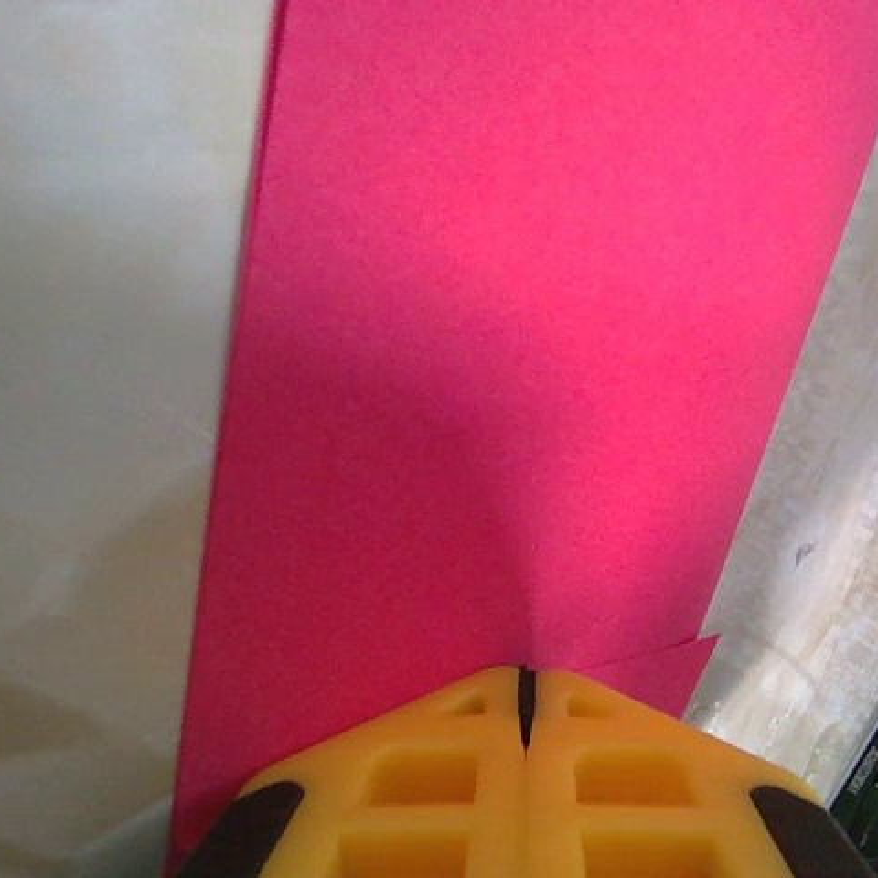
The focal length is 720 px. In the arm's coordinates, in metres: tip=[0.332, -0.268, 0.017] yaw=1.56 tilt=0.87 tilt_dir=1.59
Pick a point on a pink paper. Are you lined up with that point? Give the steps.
Pink paper: at (546, 227)
Spot straight below the gripper: (507, 696)
Error right in the picture ≈ 0.004 m
Error up in the picture ≈ 0.060 m
Picture right, in the arm's axes = (cos(yaw), sin(yaw)) = (cos(1.56), sin(1.56)) = (0.011, 1.000)
Picture up, in the arm's axes = (-sin(yaw), cos(yaw)) = (-1.000, 0.011)
Move = error right · picture right + error up · picture up = 0.004 · (0.011, 1.000) + 0.060 · (-1.000, 0.011) = (-0.060, 0.005) m
Goal = tip + move = (0.332, -0.268) + (-0.060, 0.005) = (0.272, -0.263) m
Length of the move = √((-0.060)² + 0.005²) = 0.060 m
Lined up (within 0.02 m)? 0.060 ≥ 0.02, so no
